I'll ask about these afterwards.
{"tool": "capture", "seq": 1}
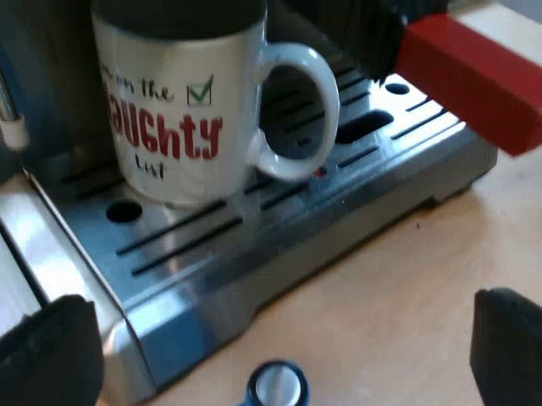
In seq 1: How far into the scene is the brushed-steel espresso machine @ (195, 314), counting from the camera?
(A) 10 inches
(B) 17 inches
A

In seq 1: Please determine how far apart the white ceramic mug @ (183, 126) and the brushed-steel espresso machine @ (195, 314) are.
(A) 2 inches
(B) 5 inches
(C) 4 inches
C

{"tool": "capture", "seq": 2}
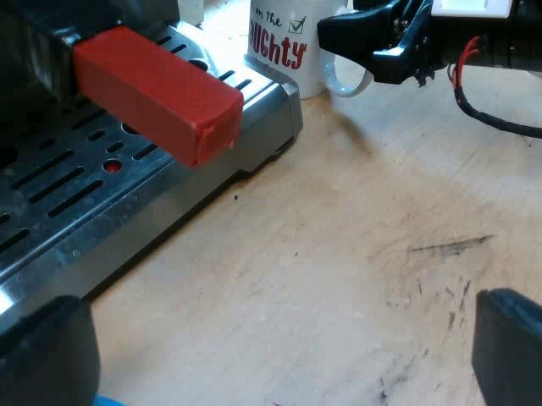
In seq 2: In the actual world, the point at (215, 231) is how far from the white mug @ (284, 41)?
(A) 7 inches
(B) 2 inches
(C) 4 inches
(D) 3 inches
A

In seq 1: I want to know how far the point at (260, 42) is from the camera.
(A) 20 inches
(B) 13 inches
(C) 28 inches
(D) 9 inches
D

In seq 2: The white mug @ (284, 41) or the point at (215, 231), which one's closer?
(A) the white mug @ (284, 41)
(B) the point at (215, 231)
B

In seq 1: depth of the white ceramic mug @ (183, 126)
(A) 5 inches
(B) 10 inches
B

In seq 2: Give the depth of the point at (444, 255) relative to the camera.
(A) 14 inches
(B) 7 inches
A

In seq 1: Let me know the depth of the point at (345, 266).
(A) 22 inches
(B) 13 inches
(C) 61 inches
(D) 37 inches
B

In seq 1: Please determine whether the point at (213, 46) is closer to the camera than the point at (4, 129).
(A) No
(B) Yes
B

